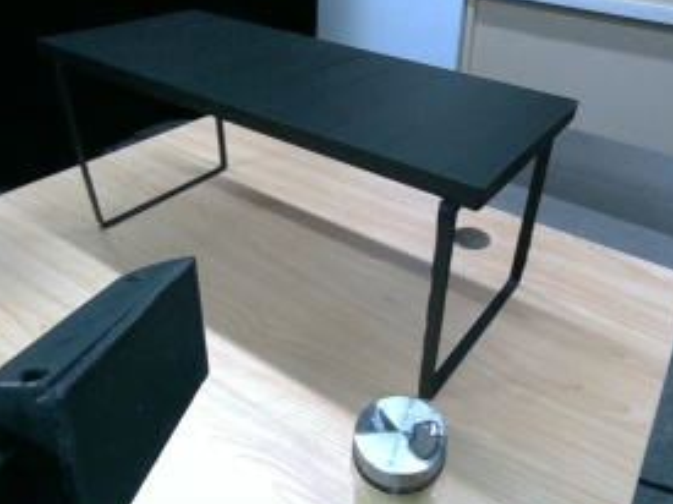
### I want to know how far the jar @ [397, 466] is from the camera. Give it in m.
0.323 m

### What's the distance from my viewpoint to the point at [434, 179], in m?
0.355 m

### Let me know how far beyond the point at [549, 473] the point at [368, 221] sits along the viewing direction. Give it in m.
0.315 m

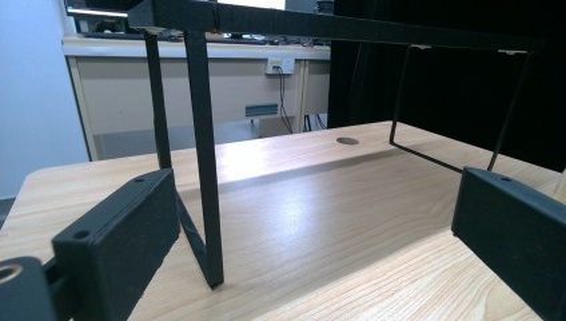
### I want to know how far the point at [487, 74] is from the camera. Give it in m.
0.892 m

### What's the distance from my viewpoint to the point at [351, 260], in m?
0.267 m

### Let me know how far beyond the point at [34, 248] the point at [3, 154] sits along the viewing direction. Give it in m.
1.099 m

